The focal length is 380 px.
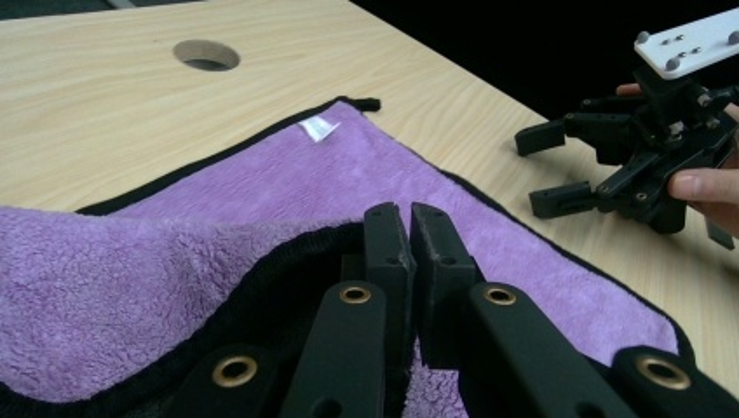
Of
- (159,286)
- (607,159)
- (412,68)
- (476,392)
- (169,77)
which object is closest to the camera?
(476,392)

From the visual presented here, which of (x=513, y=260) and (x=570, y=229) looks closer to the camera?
(x=513, y=260)

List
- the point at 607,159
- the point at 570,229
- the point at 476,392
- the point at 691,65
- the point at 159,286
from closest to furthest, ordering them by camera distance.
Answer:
the point at 476,392 < the point at 159,286 < the point at 691,65 < the point at 570,229 < the point at 607,159

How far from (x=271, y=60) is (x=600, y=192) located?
27.9 cm

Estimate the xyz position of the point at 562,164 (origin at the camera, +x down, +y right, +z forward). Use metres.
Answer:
(-0.042, 0.186, 0.359)

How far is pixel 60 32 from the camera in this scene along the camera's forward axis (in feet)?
0.88

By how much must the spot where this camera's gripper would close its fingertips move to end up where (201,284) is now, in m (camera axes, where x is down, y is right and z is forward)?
(0.026, -0.081, 0.047)

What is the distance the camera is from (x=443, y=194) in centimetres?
26.5

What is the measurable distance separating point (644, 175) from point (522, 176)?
0.09m

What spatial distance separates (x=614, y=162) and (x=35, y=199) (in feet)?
1.31

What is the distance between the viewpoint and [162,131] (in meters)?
0.23

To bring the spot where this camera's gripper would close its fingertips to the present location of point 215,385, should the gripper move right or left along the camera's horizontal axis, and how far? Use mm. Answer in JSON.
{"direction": "left", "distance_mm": 32}

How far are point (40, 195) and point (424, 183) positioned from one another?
21.5cm

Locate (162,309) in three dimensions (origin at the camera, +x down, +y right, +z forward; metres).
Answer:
(0.040, -0.082, 0.150)

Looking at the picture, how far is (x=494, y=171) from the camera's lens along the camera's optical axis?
0.32 m

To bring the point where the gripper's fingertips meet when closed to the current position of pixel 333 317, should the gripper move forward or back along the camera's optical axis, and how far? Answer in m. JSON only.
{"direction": "back", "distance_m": 0.048}

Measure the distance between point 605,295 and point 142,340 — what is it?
266 millimetres

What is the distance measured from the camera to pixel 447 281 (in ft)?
0.26

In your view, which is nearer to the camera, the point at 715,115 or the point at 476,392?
the point at 476,392

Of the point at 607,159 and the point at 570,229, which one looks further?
the point at 607,159

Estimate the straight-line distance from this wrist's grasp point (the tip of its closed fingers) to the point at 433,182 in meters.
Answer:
0.16

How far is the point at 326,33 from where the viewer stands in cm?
39.8

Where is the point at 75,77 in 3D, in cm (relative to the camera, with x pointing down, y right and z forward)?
(-8.4, -18.8, 24.1)

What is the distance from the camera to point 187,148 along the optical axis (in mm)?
228

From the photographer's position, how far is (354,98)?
1.070ft

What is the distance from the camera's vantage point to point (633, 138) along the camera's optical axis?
283mm

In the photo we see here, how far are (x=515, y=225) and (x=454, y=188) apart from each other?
51mm
